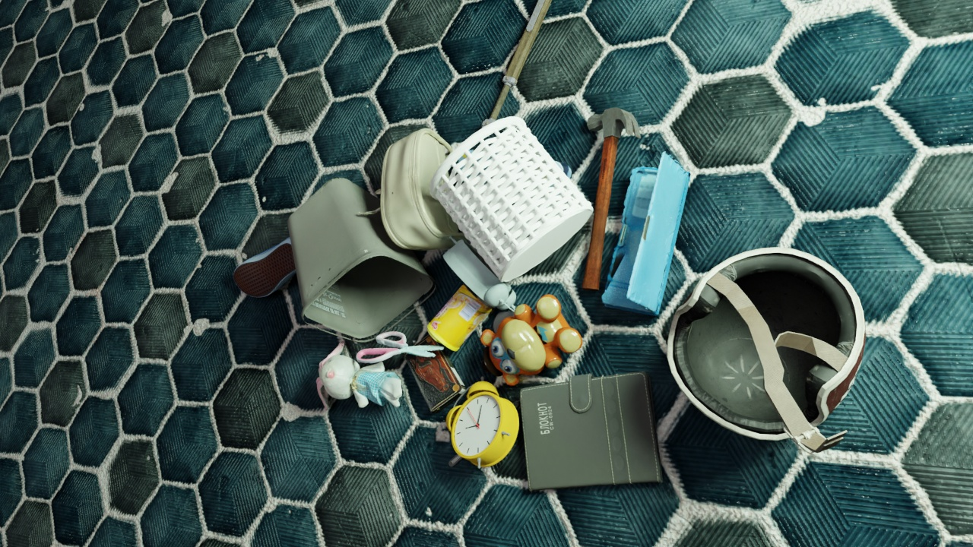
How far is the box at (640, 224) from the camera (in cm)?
105.4
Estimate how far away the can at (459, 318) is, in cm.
118.8
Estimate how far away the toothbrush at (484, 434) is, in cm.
114.3
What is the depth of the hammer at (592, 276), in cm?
112.6
